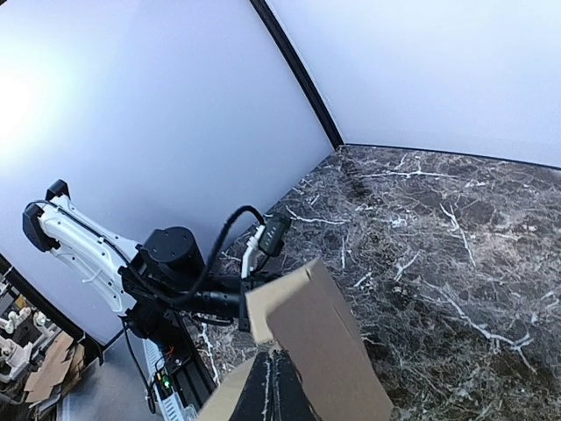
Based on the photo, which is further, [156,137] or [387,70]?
[156,137]

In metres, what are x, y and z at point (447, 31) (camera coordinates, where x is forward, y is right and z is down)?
(0.446, 0.343, -0.354)

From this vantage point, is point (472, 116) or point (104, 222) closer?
point (472, 116)

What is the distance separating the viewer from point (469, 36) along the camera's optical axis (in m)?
0.417

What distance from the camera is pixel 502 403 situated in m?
0.226

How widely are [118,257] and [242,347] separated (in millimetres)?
278

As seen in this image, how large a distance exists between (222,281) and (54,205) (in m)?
0.304

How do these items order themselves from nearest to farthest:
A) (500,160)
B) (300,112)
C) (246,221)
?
(500,160) → (246,221) → (300,112)

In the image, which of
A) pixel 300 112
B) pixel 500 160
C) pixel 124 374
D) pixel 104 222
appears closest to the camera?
pixel 500 160

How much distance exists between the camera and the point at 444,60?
1.635ft

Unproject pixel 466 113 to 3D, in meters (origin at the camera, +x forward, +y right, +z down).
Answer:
(0.541, 0.427, -0.215)

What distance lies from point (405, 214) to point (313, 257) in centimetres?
20.8

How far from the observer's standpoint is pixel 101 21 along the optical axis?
57.0 cm

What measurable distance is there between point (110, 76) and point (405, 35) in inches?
27.54

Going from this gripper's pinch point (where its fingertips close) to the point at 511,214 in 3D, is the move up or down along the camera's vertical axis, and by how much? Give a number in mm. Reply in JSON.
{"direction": "up", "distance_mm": 47}

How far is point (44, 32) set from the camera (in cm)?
50.0

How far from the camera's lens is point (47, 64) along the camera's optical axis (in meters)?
0.529

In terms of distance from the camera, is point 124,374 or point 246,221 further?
point 246,221

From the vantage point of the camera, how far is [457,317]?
1.144ft

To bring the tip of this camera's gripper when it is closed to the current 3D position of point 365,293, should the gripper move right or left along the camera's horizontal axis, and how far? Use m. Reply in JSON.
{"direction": "right", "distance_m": 0.155}

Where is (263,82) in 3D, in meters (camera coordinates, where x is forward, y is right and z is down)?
(0.837, -0.027, -0.385)

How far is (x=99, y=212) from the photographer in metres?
0.677

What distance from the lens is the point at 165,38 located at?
666mm

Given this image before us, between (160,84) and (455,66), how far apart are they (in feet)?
2.278

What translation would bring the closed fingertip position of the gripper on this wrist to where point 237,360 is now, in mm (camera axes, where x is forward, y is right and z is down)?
(403, -64, 218)

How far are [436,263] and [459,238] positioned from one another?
2.56 inches

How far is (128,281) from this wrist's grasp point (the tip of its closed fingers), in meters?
0.353
